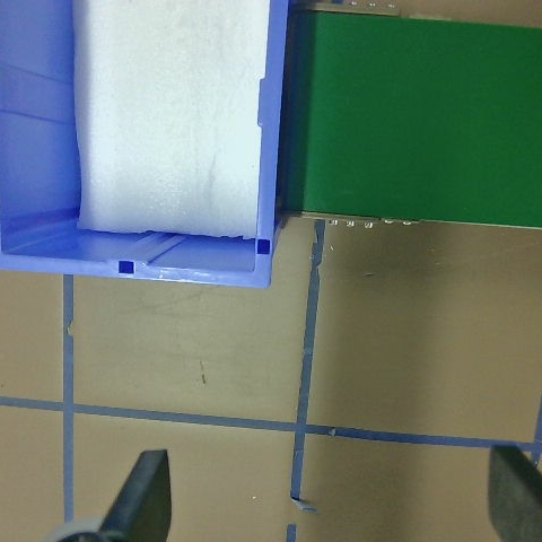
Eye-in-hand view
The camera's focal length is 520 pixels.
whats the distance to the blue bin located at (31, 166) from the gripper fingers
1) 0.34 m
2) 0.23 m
1) 0.34 m
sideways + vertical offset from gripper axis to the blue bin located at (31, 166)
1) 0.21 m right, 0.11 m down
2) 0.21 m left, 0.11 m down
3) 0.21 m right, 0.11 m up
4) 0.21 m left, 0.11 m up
4) 0.21 m left, 0.11 m up
